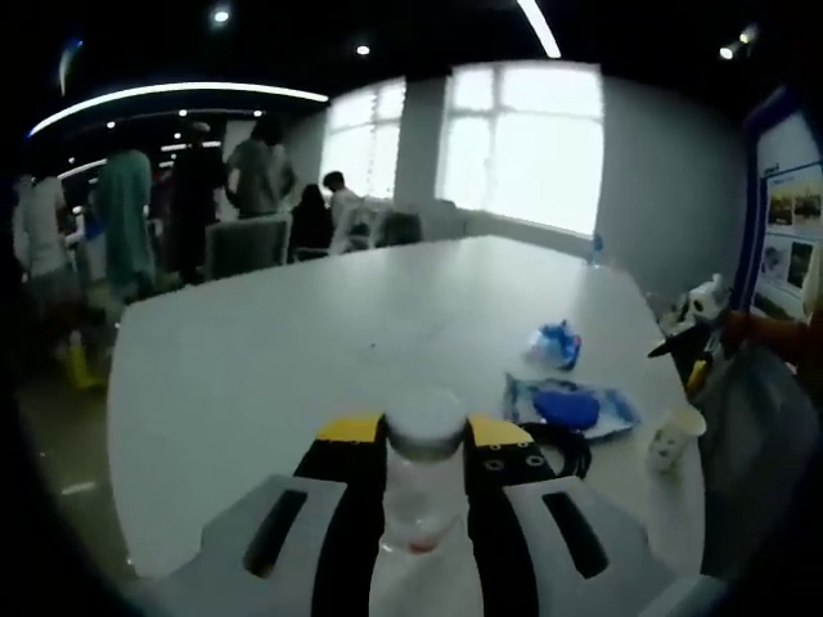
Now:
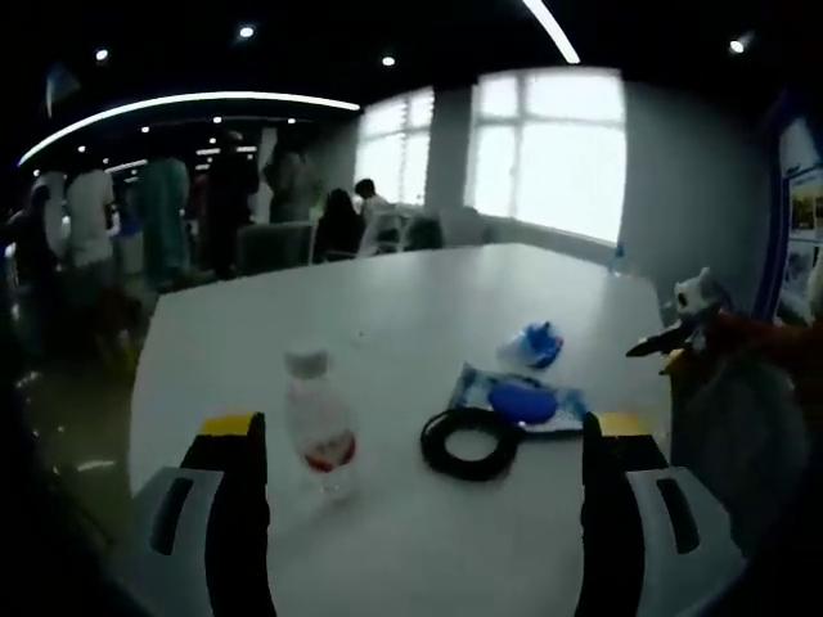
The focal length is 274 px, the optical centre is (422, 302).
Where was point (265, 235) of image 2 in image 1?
[237, 233]
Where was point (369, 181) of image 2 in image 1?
[338, 174]
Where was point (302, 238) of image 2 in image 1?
[277, 235]
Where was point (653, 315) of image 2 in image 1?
[644, 309]
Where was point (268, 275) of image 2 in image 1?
[243, 277]
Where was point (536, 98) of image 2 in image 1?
[512, 90]
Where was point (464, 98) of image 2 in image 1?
[437, 89]
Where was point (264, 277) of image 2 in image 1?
[239, 279]
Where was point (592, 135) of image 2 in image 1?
[569, 129]
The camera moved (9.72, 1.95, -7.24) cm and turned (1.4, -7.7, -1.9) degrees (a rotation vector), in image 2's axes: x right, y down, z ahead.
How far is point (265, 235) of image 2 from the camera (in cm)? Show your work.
Same point in image 1: (237, 233)
Lens distortion: too large to triangulate
Estimated depth ~ 107.0 cm
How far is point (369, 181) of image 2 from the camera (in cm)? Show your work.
Same point in image 1: (338, 174)
Lens distortion: too large to triangulate
Estimated depth ~ 260.1 cm
